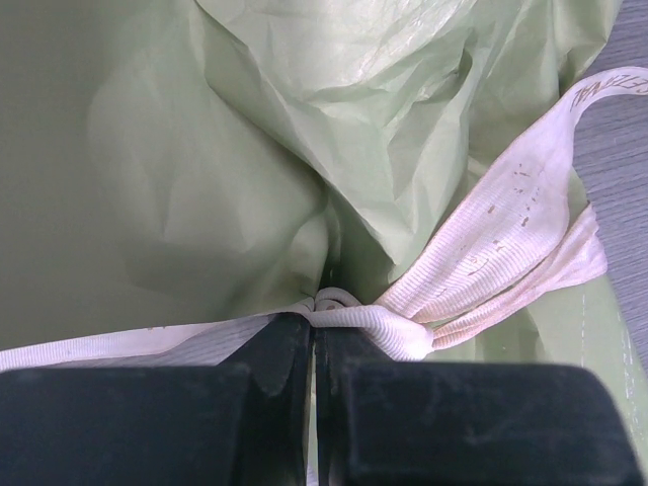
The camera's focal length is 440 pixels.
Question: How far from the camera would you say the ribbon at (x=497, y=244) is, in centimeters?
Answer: It's 11.5 cm away.

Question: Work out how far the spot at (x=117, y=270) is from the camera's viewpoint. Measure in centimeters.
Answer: It's 14.8 cm away.

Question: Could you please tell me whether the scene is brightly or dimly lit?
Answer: Fairly brightly lit

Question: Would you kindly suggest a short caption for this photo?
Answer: Gripper at a ribbon-tied green wrapping

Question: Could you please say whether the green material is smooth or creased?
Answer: Creased and folded

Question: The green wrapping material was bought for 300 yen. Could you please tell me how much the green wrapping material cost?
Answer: The green wrapping material cost 300 yen.

